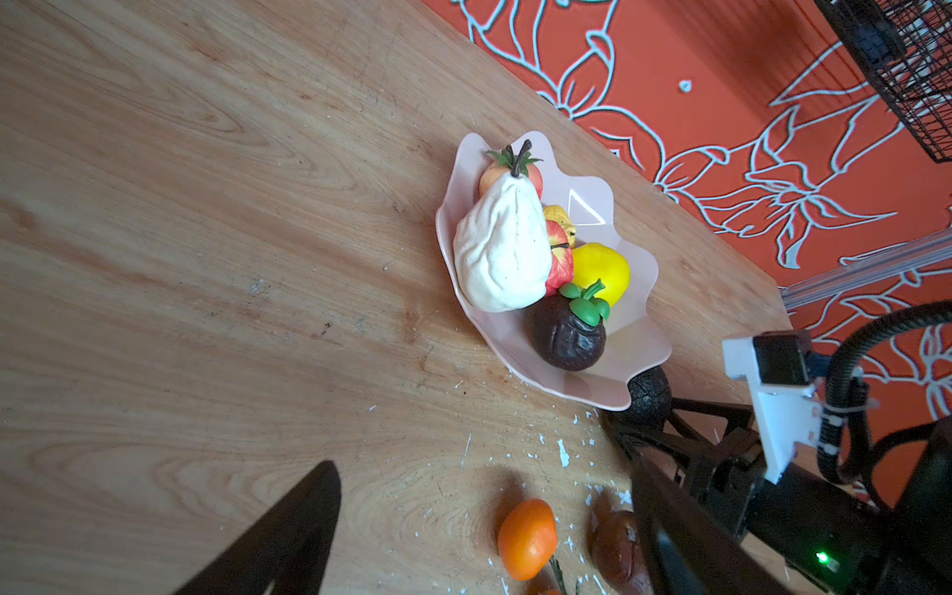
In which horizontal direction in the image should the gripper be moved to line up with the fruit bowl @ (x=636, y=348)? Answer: Right
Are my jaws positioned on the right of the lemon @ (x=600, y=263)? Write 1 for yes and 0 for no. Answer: 0
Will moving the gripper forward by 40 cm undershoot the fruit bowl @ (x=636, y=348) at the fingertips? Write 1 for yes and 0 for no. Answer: 0
